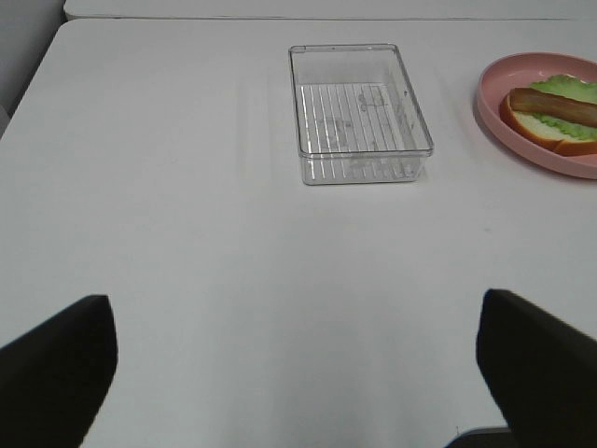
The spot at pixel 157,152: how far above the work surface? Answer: around 0.000 m
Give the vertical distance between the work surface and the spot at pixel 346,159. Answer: around 0.039 m
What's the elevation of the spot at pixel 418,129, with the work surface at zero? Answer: around 0.036 m
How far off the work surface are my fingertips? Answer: around 0.242 m
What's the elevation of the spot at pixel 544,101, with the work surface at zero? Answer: around 0.034 m
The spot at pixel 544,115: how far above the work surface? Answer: around 0.026 m
